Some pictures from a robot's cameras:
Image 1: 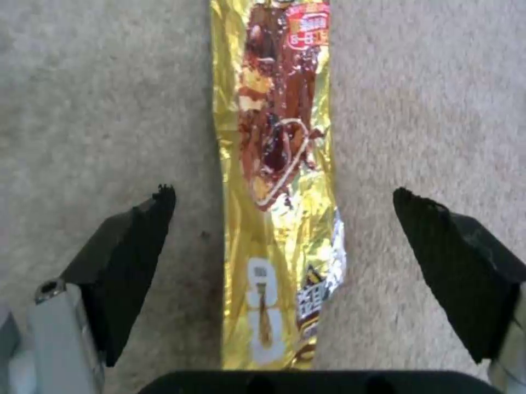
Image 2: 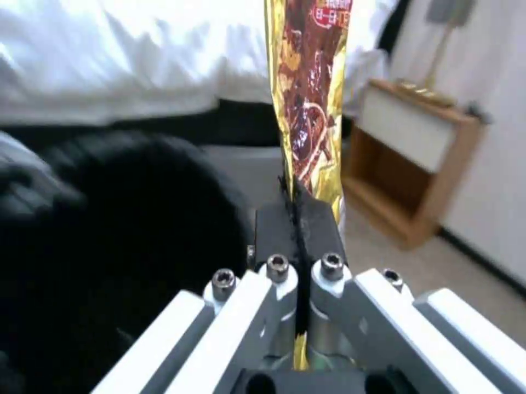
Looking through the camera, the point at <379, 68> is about 132.8 cm away.
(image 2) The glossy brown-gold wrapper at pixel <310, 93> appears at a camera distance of 13.3 cm.
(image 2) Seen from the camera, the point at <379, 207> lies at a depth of 119.7 cm.
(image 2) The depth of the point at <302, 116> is 13.4 cm.
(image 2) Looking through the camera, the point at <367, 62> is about 124.1 cm away.
